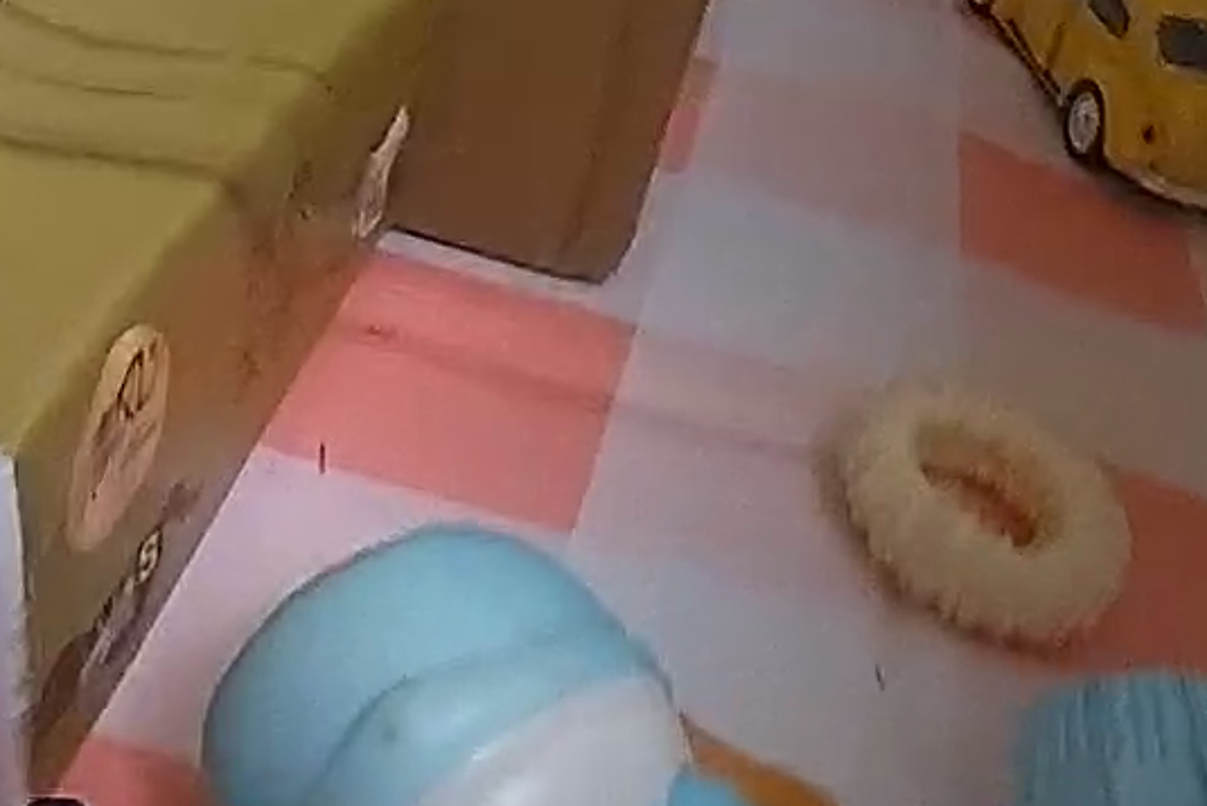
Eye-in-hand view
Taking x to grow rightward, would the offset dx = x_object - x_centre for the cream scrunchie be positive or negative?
Positive.
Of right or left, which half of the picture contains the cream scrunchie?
Right.
